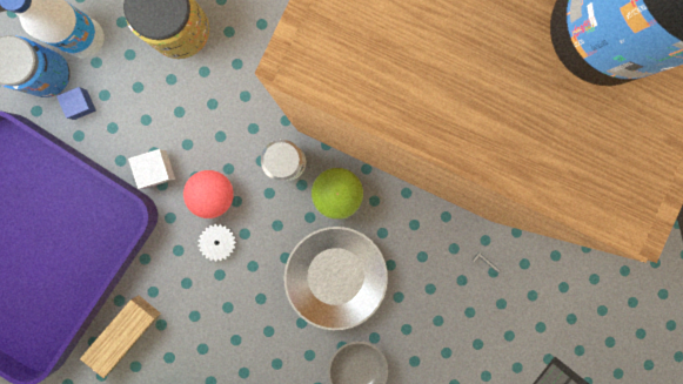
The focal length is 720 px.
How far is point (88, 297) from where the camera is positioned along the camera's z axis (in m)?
1.061

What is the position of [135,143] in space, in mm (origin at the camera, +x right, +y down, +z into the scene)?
(-296, -70, 1061)

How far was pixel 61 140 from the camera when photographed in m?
1.060

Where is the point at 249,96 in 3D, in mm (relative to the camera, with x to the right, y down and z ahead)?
(-134, -140, 1061)

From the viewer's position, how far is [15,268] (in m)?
1.059

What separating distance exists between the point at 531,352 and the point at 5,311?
0.762 metres

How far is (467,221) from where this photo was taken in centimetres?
106.8

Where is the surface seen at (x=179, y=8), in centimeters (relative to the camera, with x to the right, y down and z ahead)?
(-20.5, -23.2, 91.8)

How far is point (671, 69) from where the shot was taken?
532mm

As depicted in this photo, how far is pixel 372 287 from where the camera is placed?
1.056 m

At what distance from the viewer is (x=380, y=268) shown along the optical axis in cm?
104.8

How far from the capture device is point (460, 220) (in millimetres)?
1068

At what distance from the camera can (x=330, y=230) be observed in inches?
41.11

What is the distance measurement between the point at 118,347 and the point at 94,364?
3.9 centimetres
